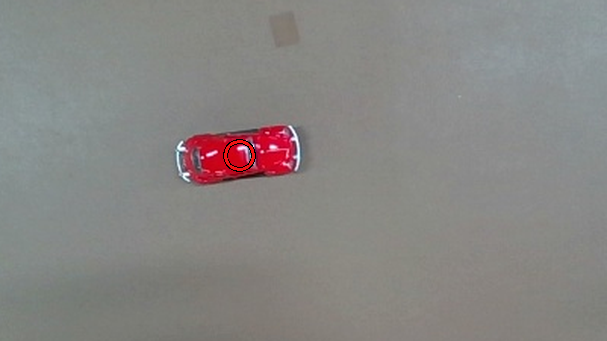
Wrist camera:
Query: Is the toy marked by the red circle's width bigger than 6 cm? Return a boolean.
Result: false
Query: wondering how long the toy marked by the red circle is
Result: 12.0 cm
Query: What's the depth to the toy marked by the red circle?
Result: 54.2 cm
